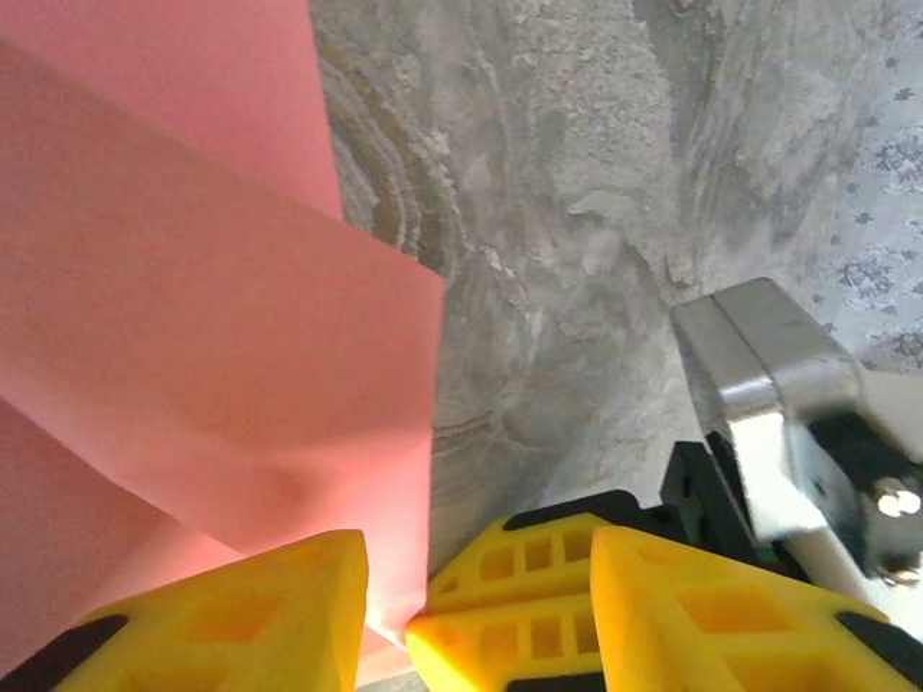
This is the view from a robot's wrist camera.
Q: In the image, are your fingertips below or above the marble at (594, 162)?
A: below
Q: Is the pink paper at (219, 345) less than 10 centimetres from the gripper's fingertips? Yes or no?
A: yes
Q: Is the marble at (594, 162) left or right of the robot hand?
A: right
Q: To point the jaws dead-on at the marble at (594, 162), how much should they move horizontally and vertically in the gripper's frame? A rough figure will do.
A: right 1 inch; up 2 inches
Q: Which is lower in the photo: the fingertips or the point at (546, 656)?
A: the point at (546, 656)
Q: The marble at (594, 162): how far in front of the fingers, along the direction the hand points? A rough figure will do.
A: 4 inches
